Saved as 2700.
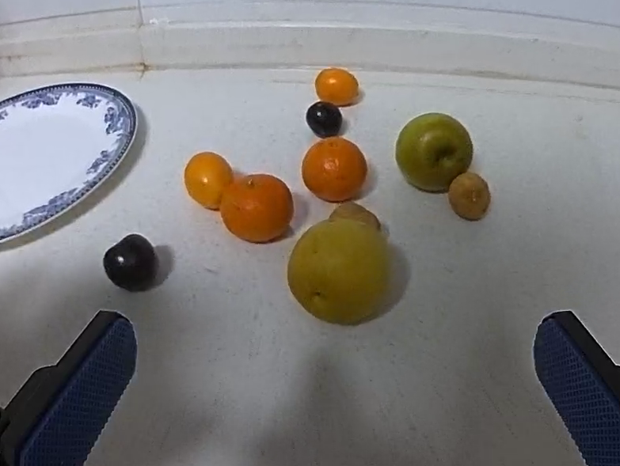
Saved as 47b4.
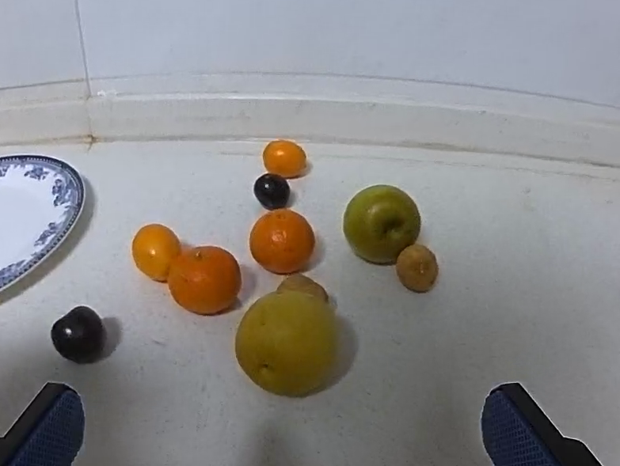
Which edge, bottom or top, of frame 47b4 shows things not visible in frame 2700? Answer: Top.
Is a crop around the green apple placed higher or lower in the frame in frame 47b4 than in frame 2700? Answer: Lower.
